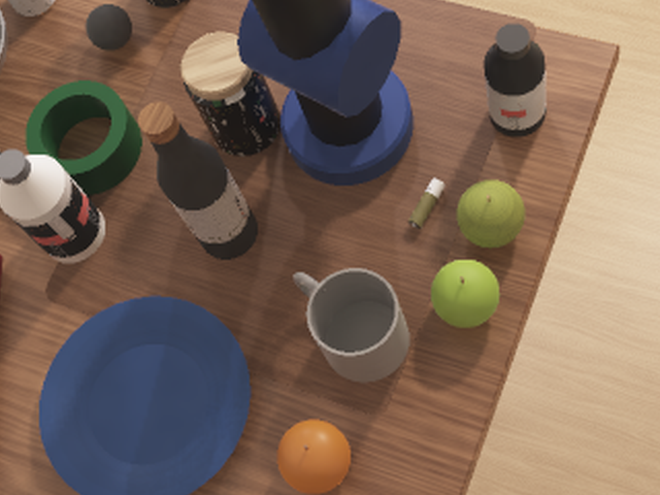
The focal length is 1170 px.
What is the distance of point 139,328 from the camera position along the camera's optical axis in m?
1.136

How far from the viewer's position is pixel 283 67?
3.341 ft

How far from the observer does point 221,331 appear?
3.648 feet

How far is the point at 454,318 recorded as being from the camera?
41.37 inches

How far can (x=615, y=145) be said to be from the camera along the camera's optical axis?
84.29 inches

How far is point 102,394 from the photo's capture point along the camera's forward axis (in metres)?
1.122

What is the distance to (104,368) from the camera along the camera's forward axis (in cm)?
113.3

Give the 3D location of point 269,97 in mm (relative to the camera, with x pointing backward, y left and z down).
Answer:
(-1155, 60, -146)

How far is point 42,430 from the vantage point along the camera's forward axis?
1.104 m

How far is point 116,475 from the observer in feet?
3.548

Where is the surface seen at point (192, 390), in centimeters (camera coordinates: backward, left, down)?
(-110.7, 13.0, 13.6)

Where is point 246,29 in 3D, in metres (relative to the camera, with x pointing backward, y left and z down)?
(-1.024, 0.073, -0.188)
